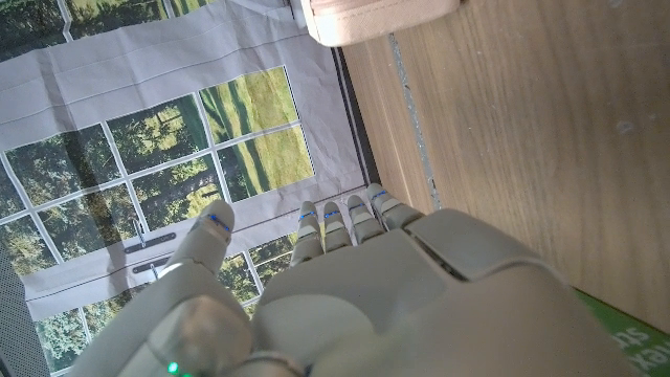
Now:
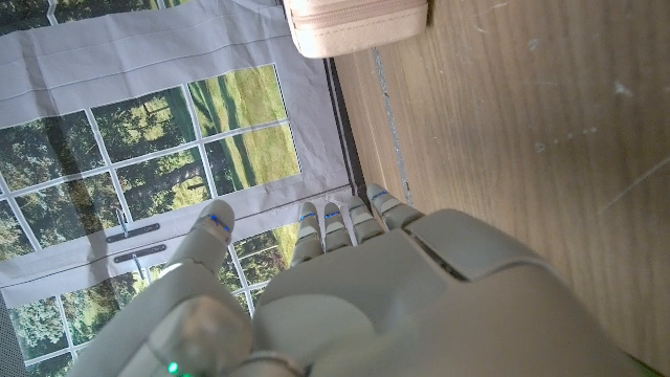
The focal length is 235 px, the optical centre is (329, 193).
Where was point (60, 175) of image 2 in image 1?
[79, 188]
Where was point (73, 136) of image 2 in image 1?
[91, 150]
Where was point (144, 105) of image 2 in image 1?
[157, 115]
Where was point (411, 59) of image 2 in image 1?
[439, 43]
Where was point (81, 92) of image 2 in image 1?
[96, 106]
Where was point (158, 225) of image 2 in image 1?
[174, 234]
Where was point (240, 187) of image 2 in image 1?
[254, 193]
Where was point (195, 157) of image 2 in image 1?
[208, 164]
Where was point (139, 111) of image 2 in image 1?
[153, 121]
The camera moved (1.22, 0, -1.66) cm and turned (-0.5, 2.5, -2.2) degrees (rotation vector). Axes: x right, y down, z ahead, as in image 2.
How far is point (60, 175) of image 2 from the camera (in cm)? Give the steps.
Same point in image 1: (79, 188)
Lens distortion: small
With the camera's turn undone = (79, 188) rotated by (0.5, -2.5, 2.2) degrees = (56, 175)
Shift in x = 56 - 60 = -4 px, too small to triangulate
Depth ≈ 48.3 cm
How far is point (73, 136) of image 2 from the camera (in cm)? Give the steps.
Same point in image 1: (91, 150)
Lens distortion: small
With the camera's turn undone = (91, 150) rotated by (0.5, -2.5, 2.2) degrees = (71, 136)
Shift in x = 71 - 73 = -2 px, too small to triangulate
Depth ≈ 48.4 cm
